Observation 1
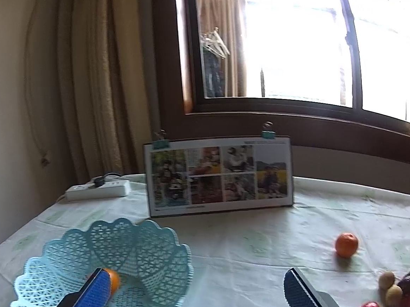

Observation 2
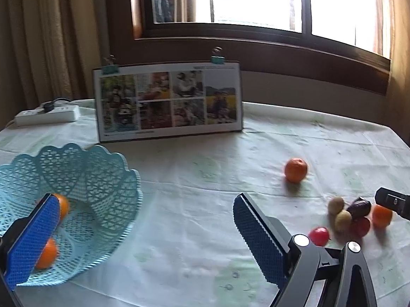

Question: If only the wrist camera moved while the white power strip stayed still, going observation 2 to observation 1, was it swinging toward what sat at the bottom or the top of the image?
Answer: the top

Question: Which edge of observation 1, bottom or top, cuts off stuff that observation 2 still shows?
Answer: bottom

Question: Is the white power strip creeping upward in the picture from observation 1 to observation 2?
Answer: yes

